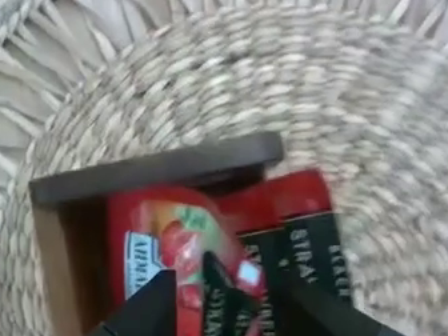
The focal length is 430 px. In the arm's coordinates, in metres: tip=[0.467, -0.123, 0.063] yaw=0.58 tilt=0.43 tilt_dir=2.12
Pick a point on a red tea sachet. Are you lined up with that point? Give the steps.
Red tea sachet: pixel (186, 251)
Going straight down, the gripper lands at: (222, 280)
Offset right in the picture: about -0.010 m
Offset up in the picture: about 0.009 m
Picture right, in the arm's axes = (cos(yaw), sin(yaw)) = (cos(0.58), sin(0.58)) = (0.836, 0.548)
Picture up, in the arm's axes = (-sin(yaw), cos(yaw)) = (-0.548, 0.836)
Move = offset right * picture right + offset up * picture up = -0.010 * (0.836, 0.548) + 0.009 * (-0.548, 0.836) = (-0.013, 0.002) m
Goal = tip + move = (0.467, -0.123) + (-0.013, 0.002) = (0.454, -0.121) m
Length of the move = sqrt((-0.013)^2 + 0.002^2) = 0.013 m
Lined up (within 0.02 m)? 0.013 < 0.02, so yes
